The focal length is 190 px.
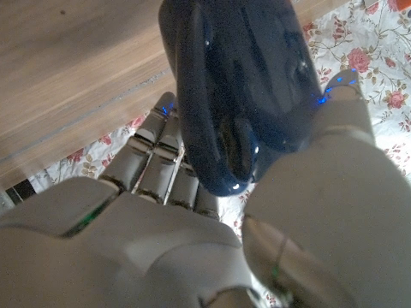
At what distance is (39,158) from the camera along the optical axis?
1.402 ft

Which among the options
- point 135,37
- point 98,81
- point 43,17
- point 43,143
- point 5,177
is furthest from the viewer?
point 5,177

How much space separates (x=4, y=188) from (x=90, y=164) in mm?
211

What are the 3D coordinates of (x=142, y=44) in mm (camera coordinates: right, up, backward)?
(-72, 115, -222)

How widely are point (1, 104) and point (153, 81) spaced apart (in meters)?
0.215

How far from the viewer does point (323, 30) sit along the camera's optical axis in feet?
2.109

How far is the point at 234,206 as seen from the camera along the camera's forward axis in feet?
2.163

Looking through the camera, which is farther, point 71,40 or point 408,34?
point 408,34

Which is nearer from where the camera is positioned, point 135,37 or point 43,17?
point 43,17

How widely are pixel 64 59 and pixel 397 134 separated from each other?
2.972 feet

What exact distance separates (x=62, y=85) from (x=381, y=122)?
2.815 feet

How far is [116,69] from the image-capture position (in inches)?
9.56

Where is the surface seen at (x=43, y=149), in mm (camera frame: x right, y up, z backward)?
(-322, 8, -377)

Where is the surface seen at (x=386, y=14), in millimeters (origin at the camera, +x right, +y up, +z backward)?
(612, 434, -671)

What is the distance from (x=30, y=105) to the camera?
215 mm

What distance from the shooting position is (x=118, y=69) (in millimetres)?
245

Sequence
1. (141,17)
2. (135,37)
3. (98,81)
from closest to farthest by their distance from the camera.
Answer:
(141,17), (135,37), (98,81)

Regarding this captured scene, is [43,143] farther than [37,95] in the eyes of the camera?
Yes

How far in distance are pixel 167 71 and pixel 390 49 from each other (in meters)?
0.786

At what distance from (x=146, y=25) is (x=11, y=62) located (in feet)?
0.373

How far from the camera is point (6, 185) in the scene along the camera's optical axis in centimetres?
49.3

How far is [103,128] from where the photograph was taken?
1.548ft

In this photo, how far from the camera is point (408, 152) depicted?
0.670 meters
